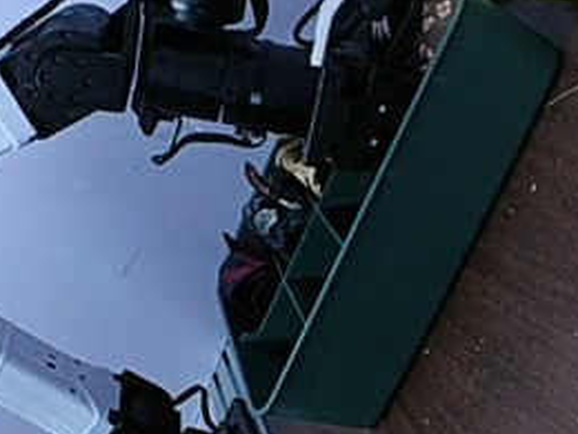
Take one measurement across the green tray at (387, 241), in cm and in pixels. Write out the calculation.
Real size: about 28.3 cm
Edges: (288, 417), (504, 12)
Size in pixels = sqrt((504 - 288)^2 + (417 - 12)^2) = 459 px
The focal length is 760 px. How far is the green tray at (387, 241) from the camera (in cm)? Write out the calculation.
Distance from the camera = focal length * real size / size in pixels = 760 * 28.3 / 459 = 46.9 cm
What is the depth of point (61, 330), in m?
0.795
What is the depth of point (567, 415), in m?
0.345
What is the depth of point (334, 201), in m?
0.548
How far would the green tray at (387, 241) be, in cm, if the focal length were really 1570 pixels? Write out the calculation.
Distance from the camera = focal length * real size / size in pixels = 1570 * 28.3 / 459 = 96.8 cm
